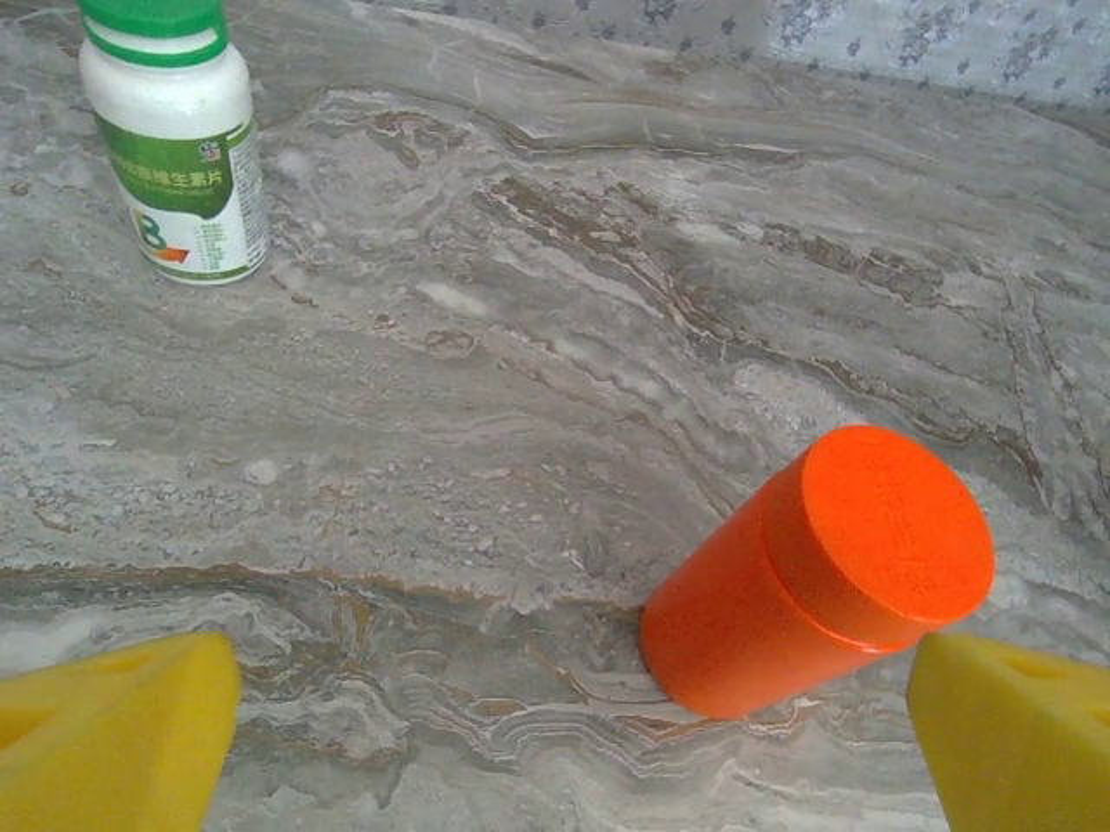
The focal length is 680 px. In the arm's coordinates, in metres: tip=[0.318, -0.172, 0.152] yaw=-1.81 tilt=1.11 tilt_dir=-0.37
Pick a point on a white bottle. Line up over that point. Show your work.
White bottle: pixel (167, 82)
Where the gripper would land: (453, 807)
Error right in the image ≈ -0.120 m
Error up in the image ≈ 0.181 m
Image right, in the arm's axes = (cos(yaw), sin(yaw)) = (cos(-1.81), sin(-1.81)) = (-0.237, -0.972)
Image up, in the arm's axes = (-sin(yaw), cos(yaw)) = (0.972, -0.237)
Move = error right × image right + error up × image up = -0.120 × (-0.237, -0.972) + 0.181 × (0.972, -0.237) = (0.204, 0.074) m
New position = tip + move = (0.318, -0.172) + (0.204, 0.074) = (0.522, -0.098) m
Distance to move = √(0.204² + 0.074²) = 0.217 m
Lined up already (within 0.02 m)? 0.217 ≥ 0.02, so no
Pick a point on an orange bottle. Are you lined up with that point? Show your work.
Orange bottle: pixel (861, 550)
Where the gripper would land: (453, 807)
Error right in the image ≈ 0.073 m
Error up in the image ≈ 0.039 m
Image right, in the arm's axes = (cos(yaw), sin(yaw)) = (cos(-1.81), sin(-1.81)) = (-0.237, -0.972)
Image up, in the arm's axes = (-sin(yaw), cos(yaw)) = (0.972, -0.237)
Move = error right × image right + error up × image up = 0.073 × (-0.237, -0.972) + 0.039 × (0.972, -0.237) = (0.021, -0.080) m
New position = tip + move = (0.318, -0.172) + (0.021, -0.080) = (0.339, -0.252) m
Distance to move = √(0.021² + (-0.080)²) = 0.083 m
Lined up (within 0.02 m)? 0.083 ≥ 0.02, so no
